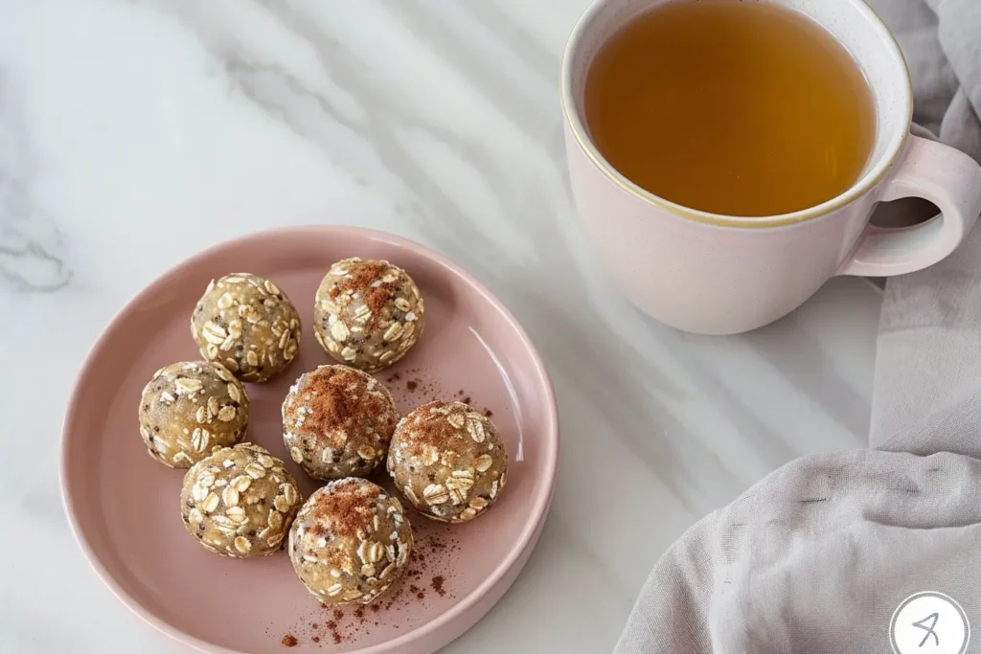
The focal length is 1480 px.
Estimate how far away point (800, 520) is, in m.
0.410
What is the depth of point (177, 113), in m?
0.522
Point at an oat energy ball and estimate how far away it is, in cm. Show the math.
Pixel: (350, 542)
Opposite edges: (321, 601), (376, 485)
Size in pixels = √((376 − 321)² + (601 − 485)²) = 128 px
Real size ≈ 3.5 cm
Depth = focal length × real size ÷ size in pixels = 1480 × 3.5 ÷ 128 = 40.5 cm
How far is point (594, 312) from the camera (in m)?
0.484
